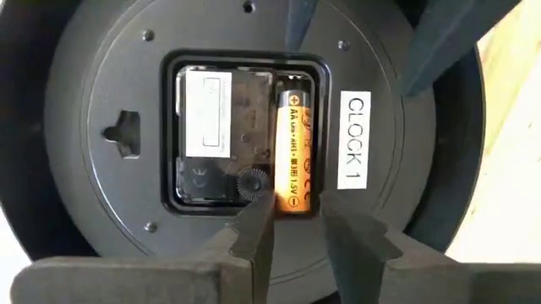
How far must the end effector travel sideways and vertically to aim directly at the orange battery?
Approximately 0.2 cm left and 2.8 cm up.
How far away from the viewer does the orange battery sit?
The orange battery sits about 10.6 cm away.
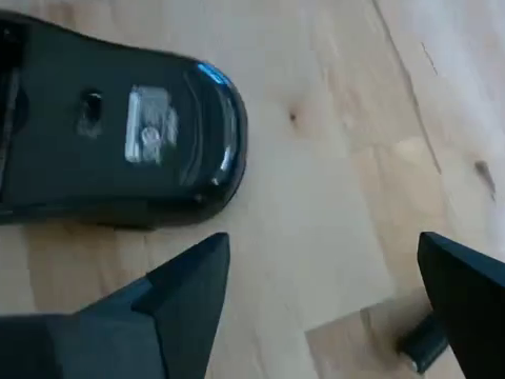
How far must the end effector travel sideways and vertically to aim directly at the dark computer mouse?
Approximately 7.0 cm left and 3.9 cm up.
How far away from the viewer does the dark computer mouse sit?
The dark computer mouse sits about 10.4 cm away.
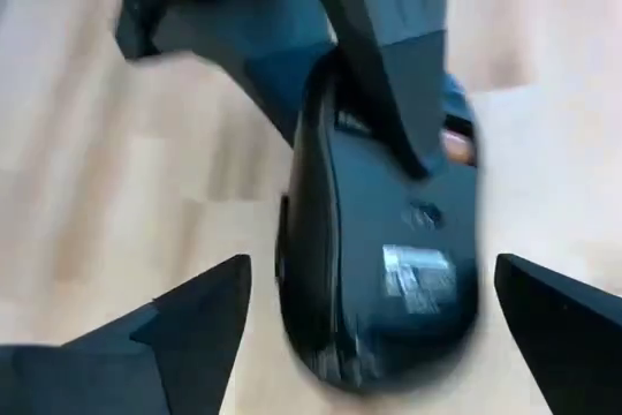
How far must the end effector travel sideways and vertically to aim directly at the glossy black plastic computer mouse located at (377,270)?
Approximately 0.3 cm left and 0.9 cm up.
How far away from the viewer does the glossy black plastic computer mouse sit?
The glossy black plastic computer mouse sits about 9.3 cm away.
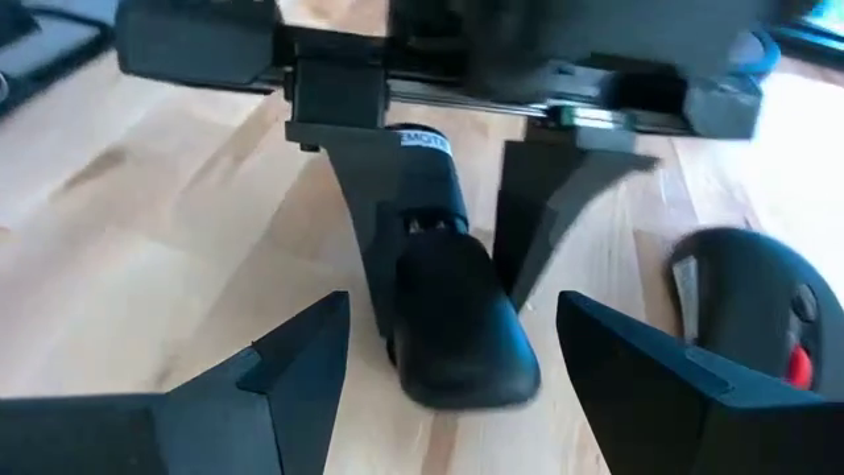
How far must the end effector travel sideways and vertically to aim directly at the white label located at (414,137)?
Approximately 1.4 cm left and 2.7 cm up.
How far away from the viewer does the white label located at (414,137) sit?
The white label located at (414,137) sits about 21.2 cm away.
